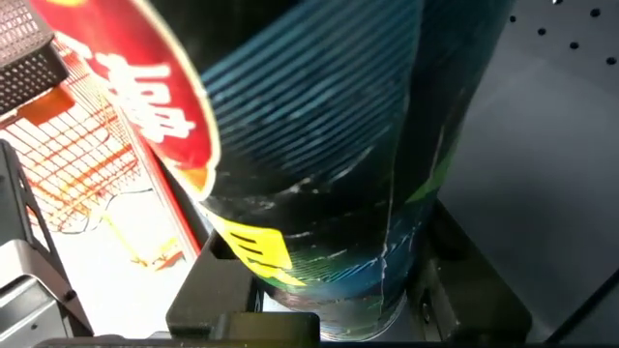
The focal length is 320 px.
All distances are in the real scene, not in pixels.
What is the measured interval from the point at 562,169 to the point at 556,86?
0.202ft

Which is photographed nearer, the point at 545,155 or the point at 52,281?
the point at 545,155

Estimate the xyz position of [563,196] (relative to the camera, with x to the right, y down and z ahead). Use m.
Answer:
(0.158, 0.015, 0.194)

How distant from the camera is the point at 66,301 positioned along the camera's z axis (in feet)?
1.114

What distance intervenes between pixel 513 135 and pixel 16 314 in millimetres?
478

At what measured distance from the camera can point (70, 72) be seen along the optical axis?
1.863 feet

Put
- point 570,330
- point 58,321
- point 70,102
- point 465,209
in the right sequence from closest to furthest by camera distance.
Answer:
point 570,330
point 465,209
point 58,321
point 70,102

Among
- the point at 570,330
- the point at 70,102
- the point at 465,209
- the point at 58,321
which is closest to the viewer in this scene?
the point at 570,330

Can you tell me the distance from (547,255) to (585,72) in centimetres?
12.1

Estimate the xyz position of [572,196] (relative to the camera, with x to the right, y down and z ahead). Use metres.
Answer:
(0.163, 0.015, 0.193)

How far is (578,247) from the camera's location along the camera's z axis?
17.7 centimetres

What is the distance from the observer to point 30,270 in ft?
1.078

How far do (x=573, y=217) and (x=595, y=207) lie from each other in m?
0.015

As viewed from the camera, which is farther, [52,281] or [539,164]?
[52,281]

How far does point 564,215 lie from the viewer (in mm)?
188

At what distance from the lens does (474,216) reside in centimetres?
19.8

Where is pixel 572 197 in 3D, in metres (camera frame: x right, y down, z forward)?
(0.162, 0.015, 0.193)

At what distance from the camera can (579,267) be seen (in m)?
0.172

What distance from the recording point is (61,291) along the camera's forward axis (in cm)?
34.3

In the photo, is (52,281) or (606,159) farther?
(52,281)

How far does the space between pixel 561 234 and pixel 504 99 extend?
0.108 metres

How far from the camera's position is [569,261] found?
174 millimetres
